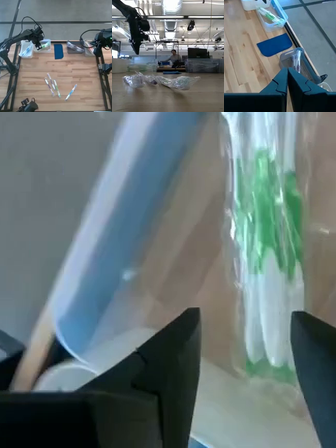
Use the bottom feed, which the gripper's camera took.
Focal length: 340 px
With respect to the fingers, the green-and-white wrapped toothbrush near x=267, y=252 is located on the right.
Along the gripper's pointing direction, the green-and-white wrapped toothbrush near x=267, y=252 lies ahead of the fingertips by 0.067 meters.
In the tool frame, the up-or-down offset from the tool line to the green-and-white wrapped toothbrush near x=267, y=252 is 0.003 meters up.
